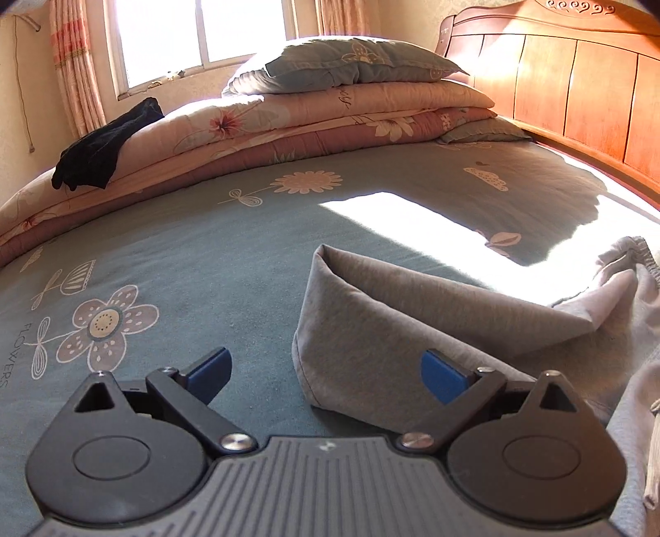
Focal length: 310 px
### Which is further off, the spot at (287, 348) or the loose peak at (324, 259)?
the spot at (287, 348)

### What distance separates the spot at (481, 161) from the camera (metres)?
approx. 0.684 metres

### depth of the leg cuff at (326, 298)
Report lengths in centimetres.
approx. 21.0 centimetres

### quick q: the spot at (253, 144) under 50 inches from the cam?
yes

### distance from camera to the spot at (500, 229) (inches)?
approx. 16.6 inches

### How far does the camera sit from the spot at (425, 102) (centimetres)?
approx. 81.6 centimetres

